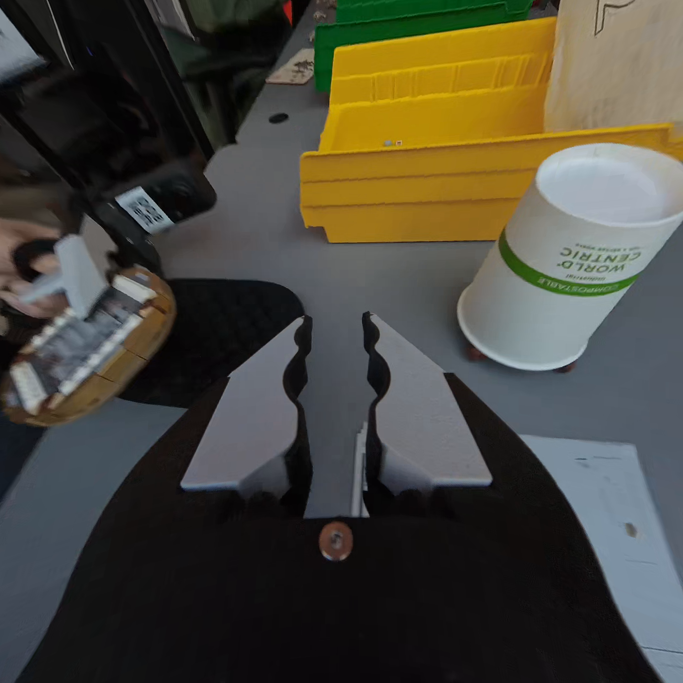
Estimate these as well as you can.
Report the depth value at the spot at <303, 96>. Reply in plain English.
The estimated depth of the spot at <303, 96> from the camera is 52.2 cm.
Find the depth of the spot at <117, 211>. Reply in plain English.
In this image, the depth of the spot at <117, 211> is roughly 26.0 cm.
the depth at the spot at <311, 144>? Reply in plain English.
The picture puts the spot at <311, 144> at a depth of 43.2 cm.
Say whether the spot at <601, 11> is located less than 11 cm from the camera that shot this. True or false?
false
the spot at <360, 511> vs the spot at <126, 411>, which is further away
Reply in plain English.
Looking at the spot at <360, 511> and the spot at <126, 411>, the one further back is the spot at <126, 411>.
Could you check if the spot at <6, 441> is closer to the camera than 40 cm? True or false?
true
